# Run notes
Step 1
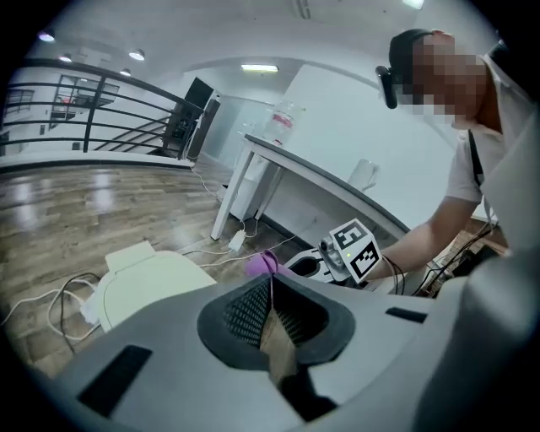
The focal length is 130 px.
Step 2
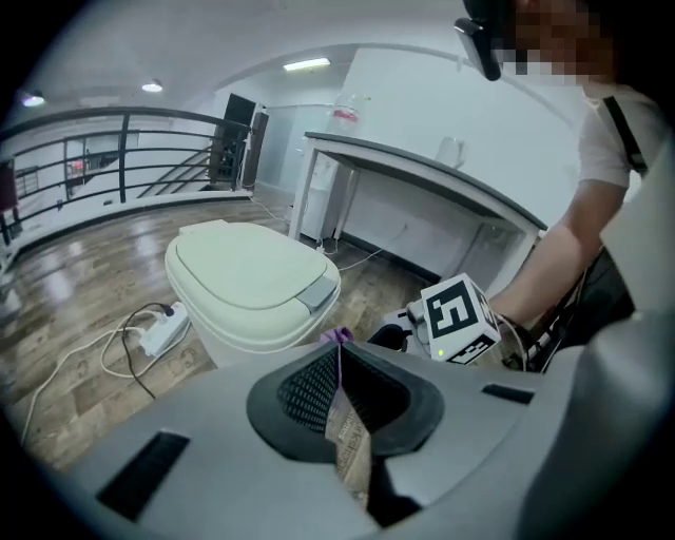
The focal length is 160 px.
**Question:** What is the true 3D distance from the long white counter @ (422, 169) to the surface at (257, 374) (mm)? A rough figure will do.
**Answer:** I'd say 749 mm.

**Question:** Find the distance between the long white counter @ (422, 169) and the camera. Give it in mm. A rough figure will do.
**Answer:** It's roughly 541 mm from the lens.

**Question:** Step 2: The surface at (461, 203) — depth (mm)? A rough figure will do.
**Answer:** I'd say 878 mm.

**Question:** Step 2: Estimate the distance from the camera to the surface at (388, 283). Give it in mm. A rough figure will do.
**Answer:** 1113 mm or so.

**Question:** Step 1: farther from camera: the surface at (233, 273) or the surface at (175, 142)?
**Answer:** The surface at (175, 142) is farther.

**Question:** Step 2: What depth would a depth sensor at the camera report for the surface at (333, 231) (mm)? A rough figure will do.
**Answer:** About 1561 mm from the camera.

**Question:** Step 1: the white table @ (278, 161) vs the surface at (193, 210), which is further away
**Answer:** The surface at (193, 210).

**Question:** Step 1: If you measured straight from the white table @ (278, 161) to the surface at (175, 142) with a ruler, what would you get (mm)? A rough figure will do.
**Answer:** ~3185 mm

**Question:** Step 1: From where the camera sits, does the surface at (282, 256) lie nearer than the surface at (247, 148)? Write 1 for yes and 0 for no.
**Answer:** 0

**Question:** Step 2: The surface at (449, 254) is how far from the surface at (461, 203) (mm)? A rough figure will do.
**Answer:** I get 493 mm.

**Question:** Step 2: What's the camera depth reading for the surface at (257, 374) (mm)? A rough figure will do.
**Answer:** Depth: 62 mm.

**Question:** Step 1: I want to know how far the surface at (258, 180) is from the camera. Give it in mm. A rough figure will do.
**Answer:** About 1155 mm from the camera.

